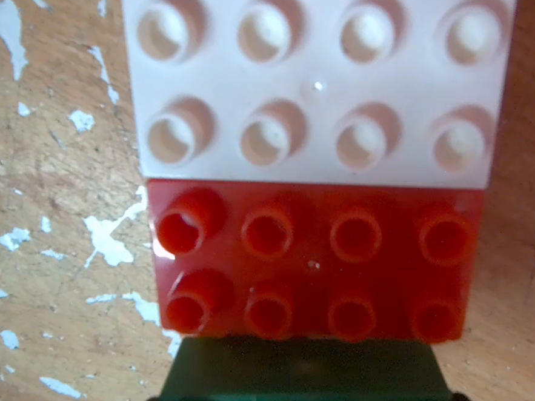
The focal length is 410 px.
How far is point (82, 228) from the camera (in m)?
0.125
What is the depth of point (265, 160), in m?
0.076
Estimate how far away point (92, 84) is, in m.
0.113
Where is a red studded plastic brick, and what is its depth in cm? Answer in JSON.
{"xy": [277, 261], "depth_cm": 8.3}
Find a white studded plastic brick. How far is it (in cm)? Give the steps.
Position in the image: (293, 82)
Endpoints: (131, 80), (503, 86)
Span in pixels = √((503 - 131)² + (86 - 80)²) = 372 px
Real span ≈ 6.7 cm
Distance = focal length · real span / span in pixels = 410 · 6.7 / 372 = 7.4 cm
